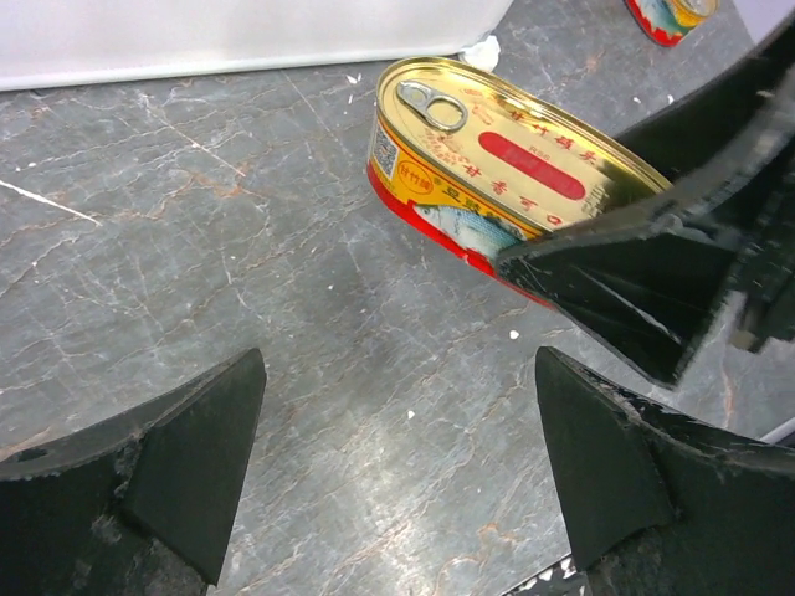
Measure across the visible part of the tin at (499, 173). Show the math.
Physical size ≈ 7.9 cm
Edges: (454, 252), (541, 102)
Apparent size = √((541 − 454)² + (252 − 102)²) = 173 px
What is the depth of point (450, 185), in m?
0.19
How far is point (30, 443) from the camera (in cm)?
24.1
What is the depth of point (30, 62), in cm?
26.5
